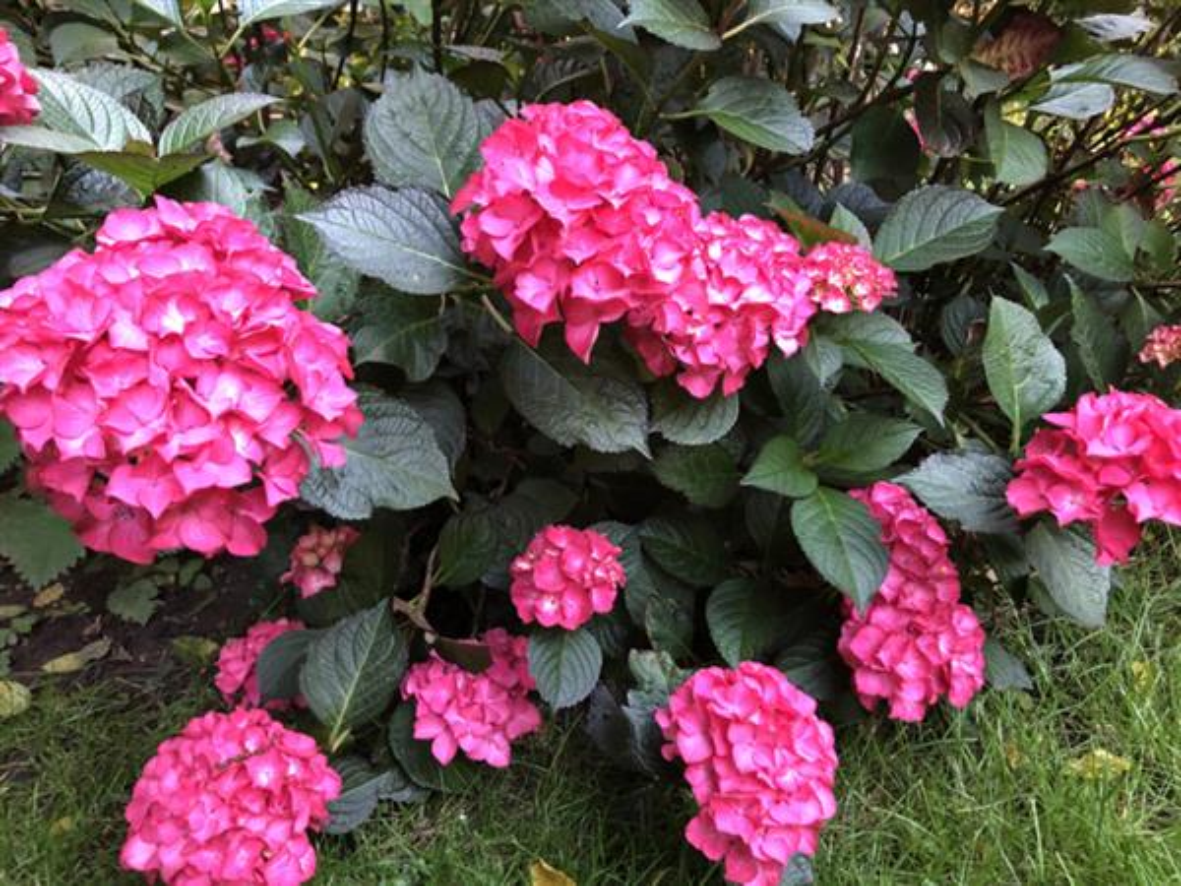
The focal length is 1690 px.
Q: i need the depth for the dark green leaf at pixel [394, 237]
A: I'd estimate 113.1 cm.
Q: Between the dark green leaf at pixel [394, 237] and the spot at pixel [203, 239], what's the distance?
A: Around 14.7 cm, point to point.
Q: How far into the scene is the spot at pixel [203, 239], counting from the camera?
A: 102.9 cm.
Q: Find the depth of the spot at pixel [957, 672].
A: About 129.6 cm.
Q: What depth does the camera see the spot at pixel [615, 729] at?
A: About 130.9 cm.
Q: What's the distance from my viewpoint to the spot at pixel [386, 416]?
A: Maybe 114.4 cm.
